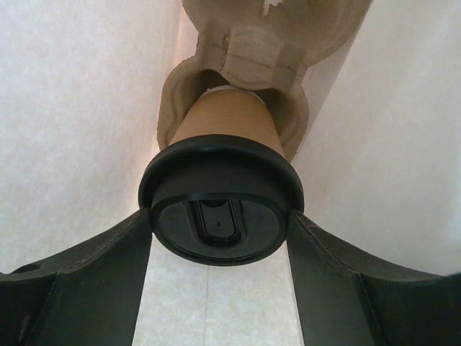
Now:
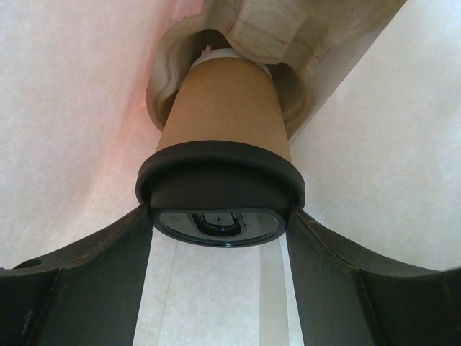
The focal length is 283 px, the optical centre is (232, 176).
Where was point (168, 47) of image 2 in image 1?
moved
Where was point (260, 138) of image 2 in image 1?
moved
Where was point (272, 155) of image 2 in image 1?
moved
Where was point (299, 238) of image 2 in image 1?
on the gripper
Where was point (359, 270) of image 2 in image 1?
on the gripper
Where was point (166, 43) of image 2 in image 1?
moved
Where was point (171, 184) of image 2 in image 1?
moved
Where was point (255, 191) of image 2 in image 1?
moved
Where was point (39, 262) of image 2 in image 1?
on the gripper
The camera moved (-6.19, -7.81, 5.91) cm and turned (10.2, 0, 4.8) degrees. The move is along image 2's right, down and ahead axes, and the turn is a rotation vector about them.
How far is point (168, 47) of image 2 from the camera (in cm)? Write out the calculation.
Same point in image 1: it moved, so can't triangulate
Estimated depth ≈ 16.6 cm
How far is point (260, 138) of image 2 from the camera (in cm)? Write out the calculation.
Same point in image 1: it moved, so can't triangulate
Estimated depth ≈ 13.7 cm
